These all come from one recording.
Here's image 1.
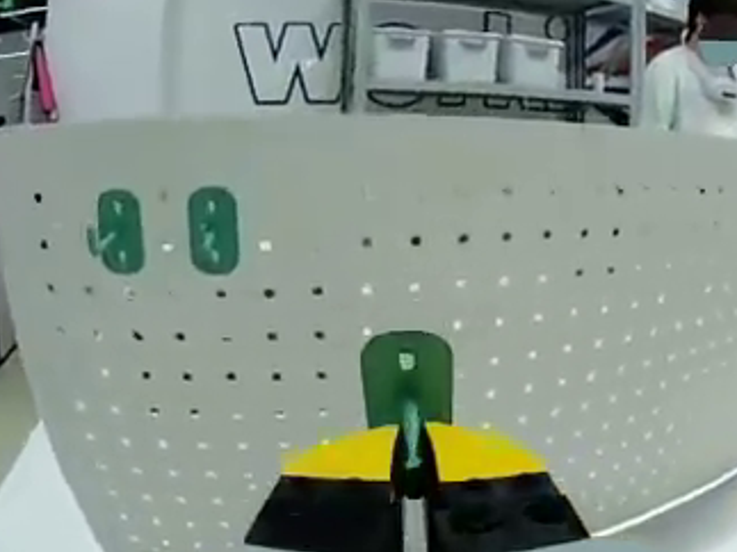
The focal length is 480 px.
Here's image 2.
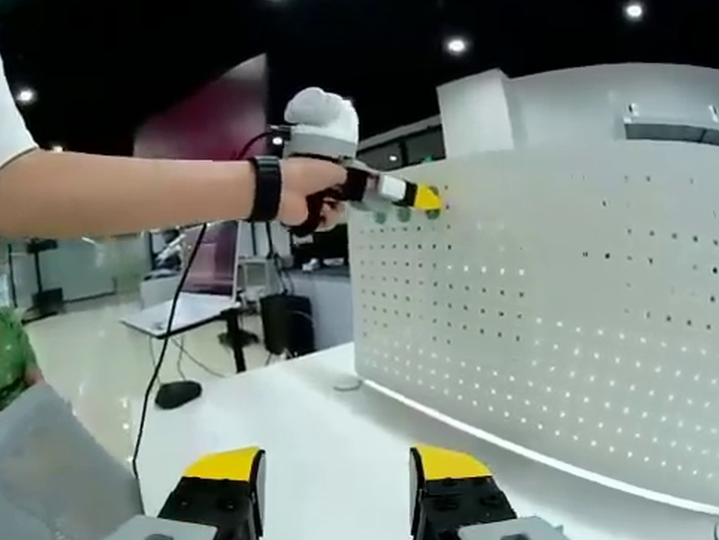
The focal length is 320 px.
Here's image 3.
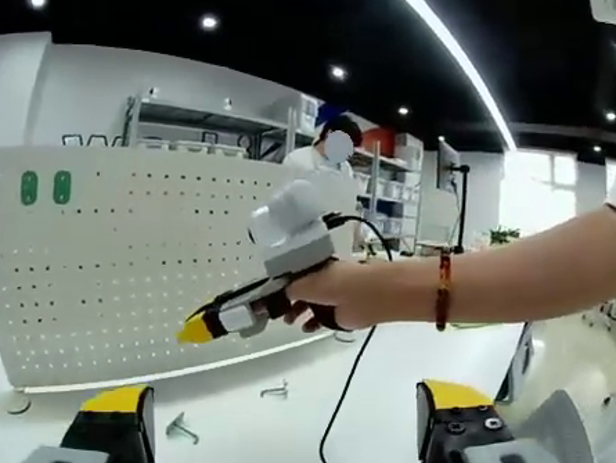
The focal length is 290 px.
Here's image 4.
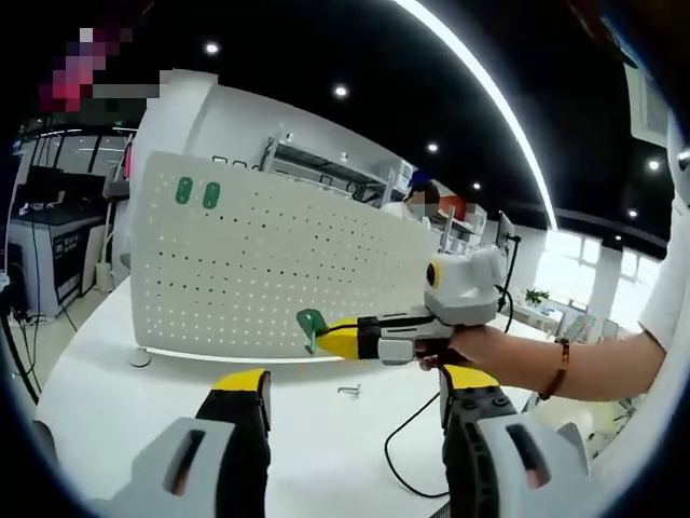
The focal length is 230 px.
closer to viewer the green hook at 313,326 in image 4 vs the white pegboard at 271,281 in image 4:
green hook
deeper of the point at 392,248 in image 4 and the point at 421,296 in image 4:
point at 421,296 in image 4
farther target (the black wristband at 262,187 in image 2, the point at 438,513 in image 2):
black wristband at 262,187 in image 2
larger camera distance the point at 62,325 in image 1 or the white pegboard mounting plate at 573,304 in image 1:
white pegboard mounting plate at 573,304 in image 1
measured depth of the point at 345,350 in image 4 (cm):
20
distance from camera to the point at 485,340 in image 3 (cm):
66
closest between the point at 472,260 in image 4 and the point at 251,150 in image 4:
point at 472,260 in image 4
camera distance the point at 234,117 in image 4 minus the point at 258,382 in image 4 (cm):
200
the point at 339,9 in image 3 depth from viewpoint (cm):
220
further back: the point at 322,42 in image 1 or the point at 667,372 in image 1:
point at 322,42 in image 1
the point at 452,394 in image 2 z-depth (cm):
42
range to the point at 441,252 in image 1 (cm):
26
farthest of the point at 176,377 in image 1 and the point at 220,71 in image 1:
point at 220,71 in image 1
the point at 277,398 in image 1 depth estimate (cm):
27
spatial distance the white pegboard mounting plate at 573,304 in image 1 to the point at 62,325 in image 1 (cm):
31
